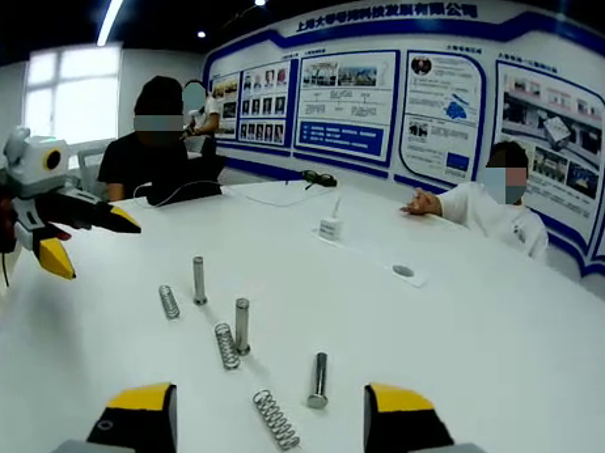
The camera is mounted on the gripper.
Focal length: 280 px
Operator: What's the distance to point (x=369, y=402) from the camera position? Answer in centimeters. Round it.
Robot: approximately 9cm
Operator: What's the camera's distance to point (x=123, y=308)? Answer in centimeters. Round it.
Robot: approximately 26cm
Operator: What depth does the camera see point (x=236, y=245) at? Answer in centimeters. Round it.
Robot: approximately 47cm
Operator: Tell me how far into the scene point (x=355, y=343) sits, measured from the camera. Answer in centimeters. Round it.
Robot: approximately 27cm
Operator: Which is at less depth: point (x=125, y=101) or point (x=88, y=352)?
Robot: point (x=88, y=352)
